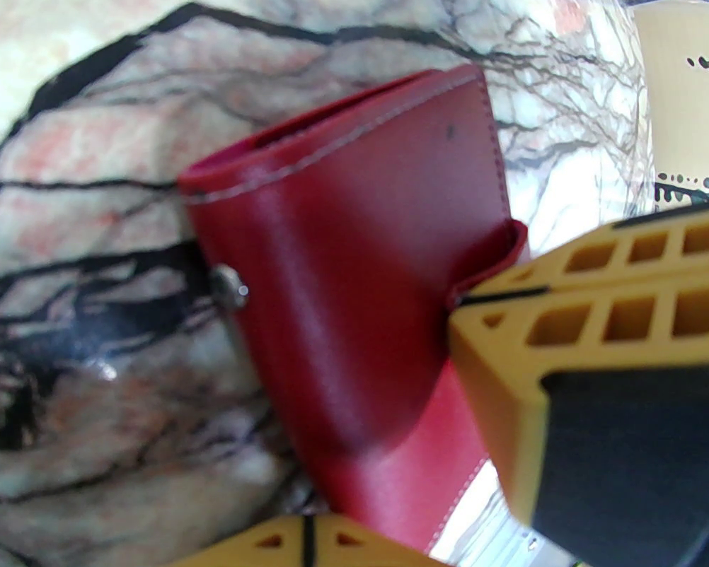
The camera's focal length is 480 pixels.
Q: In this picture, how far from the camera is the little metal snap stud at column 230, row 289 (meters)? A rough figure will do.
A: I'd estimate 0.06 meters.
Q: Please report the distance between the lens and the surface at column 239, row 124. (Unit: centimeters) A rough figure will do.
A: About 7 centimeters.
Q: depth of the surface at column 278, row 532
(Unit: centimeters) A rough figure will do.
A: Depth: 8 centimeters.
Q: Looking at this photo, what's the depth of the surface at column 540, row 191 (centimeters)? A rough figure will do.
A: The depth is 16 centimeters.
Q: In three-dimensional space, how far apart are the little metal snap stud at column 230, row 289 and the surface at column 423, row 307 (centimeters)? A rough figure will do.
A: Just about 4 centimeters.
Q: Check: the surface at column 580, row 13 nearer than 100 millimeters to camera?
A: No.
